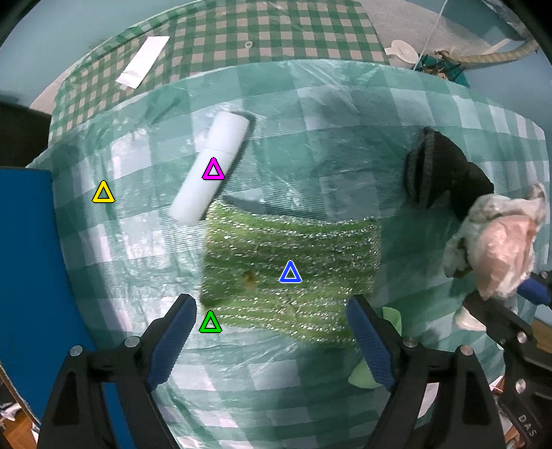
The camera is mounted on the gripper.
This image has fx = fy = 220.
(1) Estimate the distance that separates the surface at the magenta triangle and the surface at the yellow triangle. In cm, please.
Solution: 9.5 cm
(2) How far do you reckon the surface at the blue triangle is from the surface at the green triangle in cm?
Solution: 5.9 cm
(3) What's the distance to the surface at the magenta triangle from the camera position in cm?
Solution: 11.6 cm
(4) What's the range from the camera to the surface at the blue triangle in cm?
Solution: 11.9 cm
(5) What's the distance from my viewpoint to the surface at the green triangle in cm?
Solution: 12.2 cm
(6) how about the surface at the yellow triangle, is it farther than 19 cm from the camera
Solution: no
